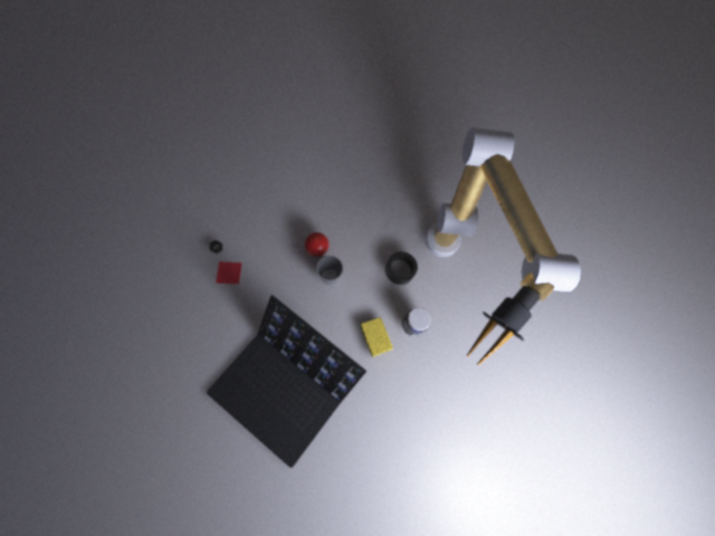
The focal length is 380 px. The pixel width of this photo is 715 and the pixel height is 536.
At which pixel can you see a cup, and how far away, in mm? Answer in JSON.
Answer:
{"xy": [330, 269], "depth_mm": 1288}

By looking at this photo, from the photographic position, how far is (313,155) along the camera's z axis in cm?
144.1

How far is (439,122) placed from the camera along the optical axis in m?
1.54

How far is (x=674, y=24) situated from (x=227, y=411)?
264.4 cm

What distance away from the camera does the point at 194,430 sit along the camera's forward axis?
109.4 cm

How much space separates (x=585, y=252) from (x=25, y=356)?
6.160 feet

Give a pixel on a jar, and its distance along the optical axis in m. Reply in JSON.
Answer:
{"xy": [416, 322], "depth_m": 1.149}

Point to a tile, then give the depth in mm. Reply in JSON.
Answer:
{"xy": [228, 273], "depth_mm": 1257}

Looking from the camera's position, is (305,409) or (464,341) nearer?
(305,409)

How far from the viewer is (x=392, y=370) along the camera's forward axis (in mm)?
1195

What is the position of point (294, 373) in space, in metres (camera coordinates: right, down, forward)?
(-0.193, 0.323, 1.156)

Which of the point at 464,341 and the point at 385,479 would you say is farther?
the point at 464,341

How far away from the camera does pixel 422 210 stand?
1.40 meters

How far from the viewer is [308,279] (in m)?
1.27

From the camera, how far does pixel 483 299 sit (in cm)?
129.9

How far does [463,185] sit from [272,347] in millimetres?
750

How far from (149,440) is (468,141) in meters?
1.21

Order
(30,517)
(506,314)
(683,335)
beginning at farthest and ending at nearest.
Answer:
(683,335), (30,517), (506,314)

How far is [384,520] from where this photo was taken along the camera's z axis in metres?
1.05

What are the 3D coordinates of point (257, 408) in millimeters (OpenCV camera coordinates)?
(-295, 414, 1116)
